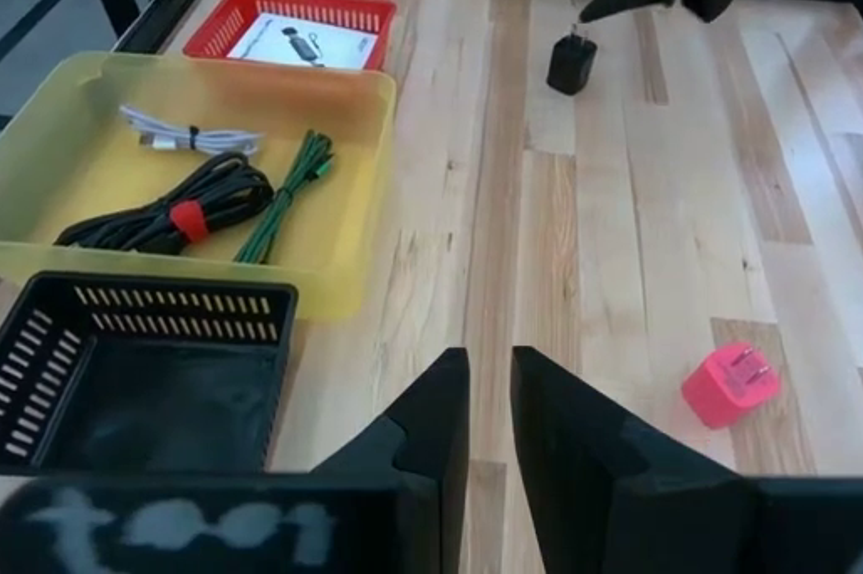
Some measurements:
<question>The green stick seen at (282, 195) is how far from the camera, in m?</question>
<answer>0.393m</answer>
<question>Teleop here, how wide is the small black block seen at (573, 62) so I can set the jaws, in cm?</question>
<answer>3.6cm</answer>
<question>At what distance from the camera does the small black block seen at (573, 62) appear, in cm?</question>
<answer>47.3cm</answer>
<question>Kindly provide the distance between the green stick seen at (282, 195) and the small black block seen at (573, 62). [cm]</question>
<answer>27.5cm</answer>
